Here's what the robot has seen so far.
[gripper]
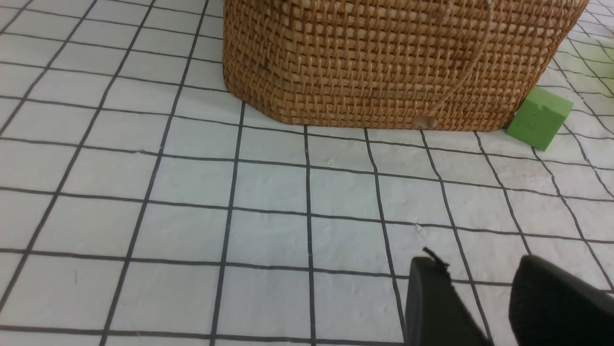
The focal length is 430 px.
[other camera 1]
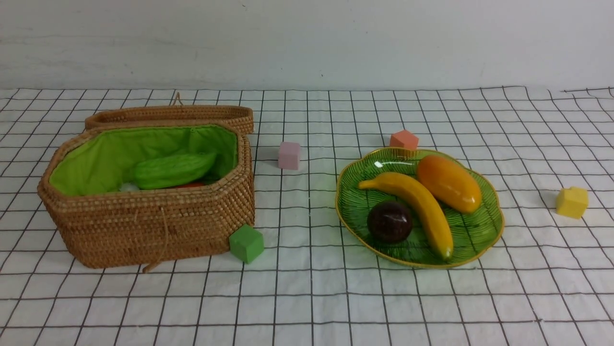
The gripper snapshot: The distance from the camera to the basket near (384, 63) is 30 centimeters.
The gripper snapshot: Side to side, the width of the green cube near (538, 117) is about 4 centimeters.
